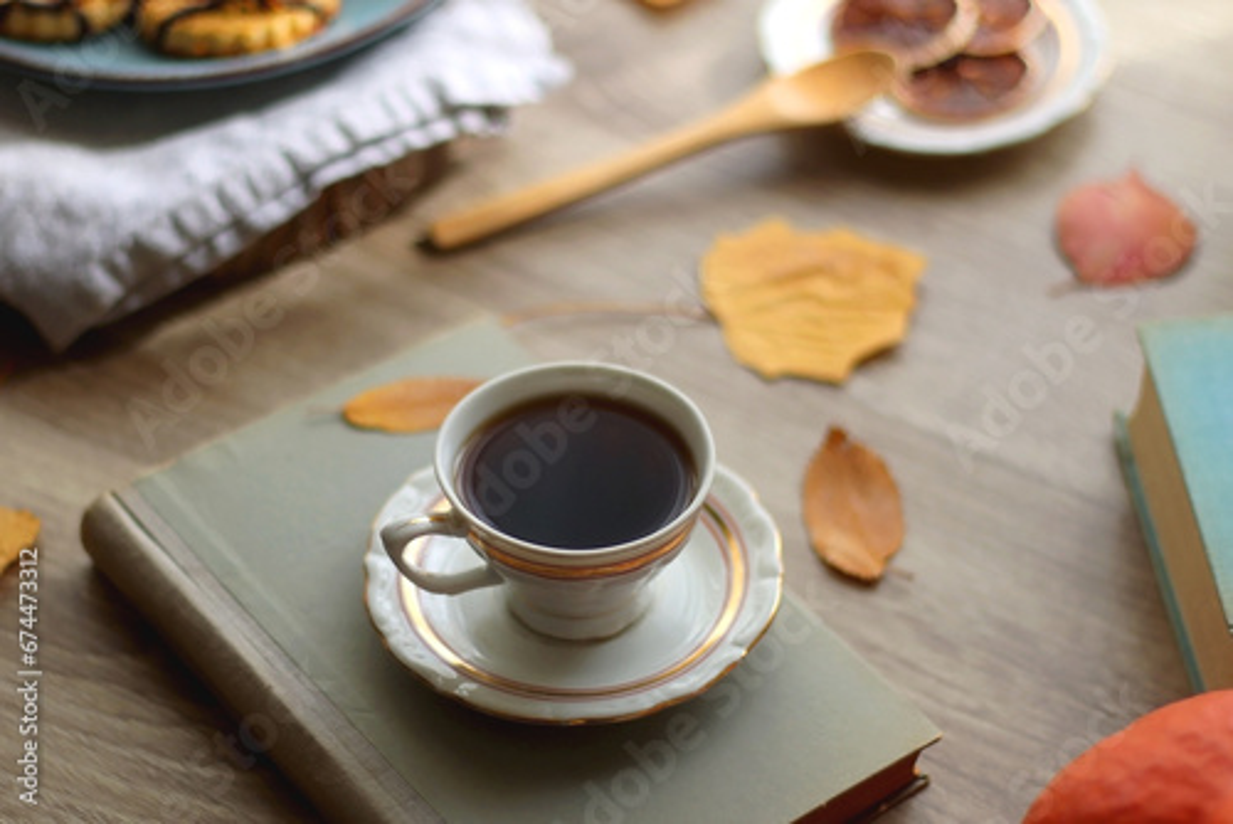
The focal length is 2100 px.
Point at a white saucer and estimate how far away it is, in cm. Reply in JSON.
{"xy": [583, 674], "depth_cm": 53.4}
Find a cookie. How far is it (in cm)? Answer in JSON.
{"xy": [967, 87], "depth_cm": 76.0}
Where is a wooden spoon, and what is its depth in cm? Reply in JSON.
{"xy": [721, 127], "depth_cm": 74.7}
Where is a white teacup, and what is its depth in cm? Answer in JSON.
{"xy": [565, 492], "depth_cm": 54.6}
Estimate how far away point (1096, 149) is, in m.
0.766
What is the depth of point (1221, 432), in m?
0.580
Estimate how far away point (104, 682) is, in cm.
57.1
